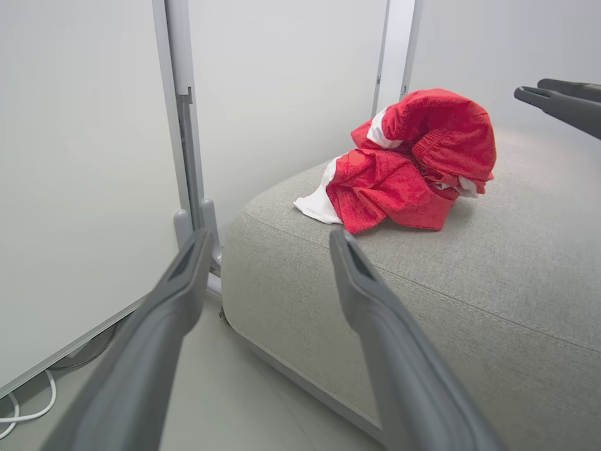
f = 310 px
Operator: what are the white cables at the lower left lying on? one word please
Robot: floor
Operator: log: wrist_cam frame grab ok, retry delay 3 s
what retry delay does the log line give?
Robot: 3 s
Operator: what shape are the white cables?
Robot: they're long, thin and curvy.
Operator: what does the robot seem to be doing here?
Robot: it looks like it's about to pick up or fold a red and white cloth.
Operator: Tell me the distance from the viewpoint to the clothing at pixel 413,163. (Unit: centimetres) Use a full sentence.
Robot: The depth of the clothing at pixel 413,163 is 39.6 cm.
